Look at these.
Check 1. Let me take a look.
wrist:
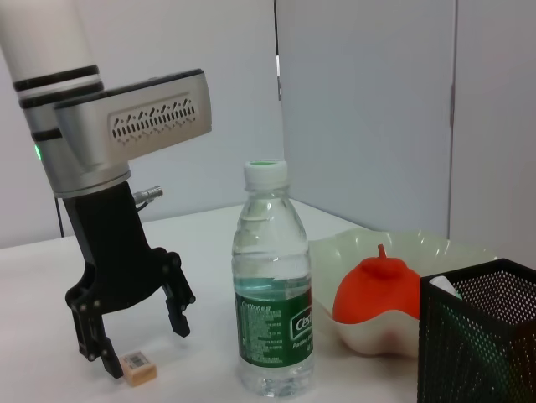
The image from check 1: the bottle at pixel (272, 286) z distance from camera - 36.3 centimetres
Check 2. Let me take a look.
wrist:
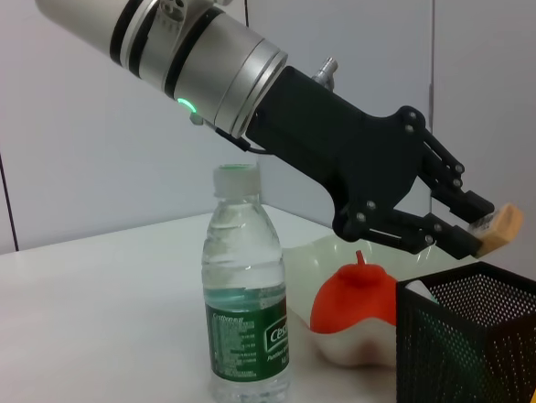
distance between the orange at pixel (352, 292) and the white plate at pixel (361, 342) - 5.3 centimetres
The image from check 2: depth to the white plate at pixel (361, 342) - 41.6 centimetres
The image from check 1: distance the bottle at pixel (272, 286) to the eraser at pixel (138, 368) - 14.2 centimetres
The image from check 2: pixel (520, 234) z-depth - 53.4 centimetres
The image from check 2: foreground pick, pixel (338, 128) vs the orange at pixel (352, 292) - Pixel (338, 128)
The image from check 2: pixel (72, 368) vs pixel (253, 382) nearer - Pixel (253, 382)
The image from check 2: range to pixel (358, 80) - 70.6 centimetres
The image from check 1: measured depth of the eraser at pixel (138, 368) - 41.5 centimetres
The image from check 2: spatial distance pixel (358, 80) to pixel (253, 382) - 44.1 centimetres
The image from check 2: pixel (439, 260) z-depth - 55.8 centimetres
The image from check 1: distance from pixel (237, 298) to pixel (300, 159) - 56.1 centimetres
